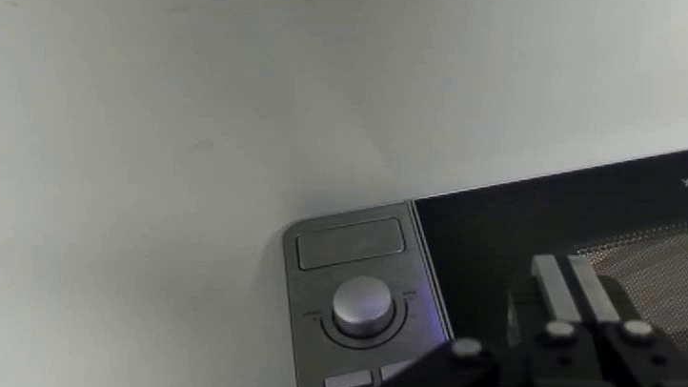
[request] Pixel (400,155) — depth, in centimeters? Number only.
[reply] 37.7
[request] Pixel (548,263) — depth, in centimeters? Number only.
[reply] 15.7
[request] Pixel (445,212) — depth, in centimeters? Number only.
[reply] 38.0
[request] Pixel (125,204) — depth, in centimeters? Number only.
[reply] 37.7
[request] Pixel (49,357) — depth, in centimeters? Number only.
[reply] 46.1
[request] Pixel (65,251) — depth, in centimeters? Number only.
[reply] 39.5
